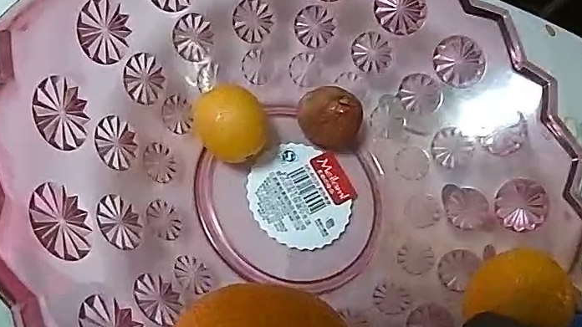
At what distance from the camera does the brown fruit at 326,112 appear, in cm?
~24.2 centimeters
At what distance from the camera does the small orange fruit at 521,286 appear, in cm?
~15.3 centimeters
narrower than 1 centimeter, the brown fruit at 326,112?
no
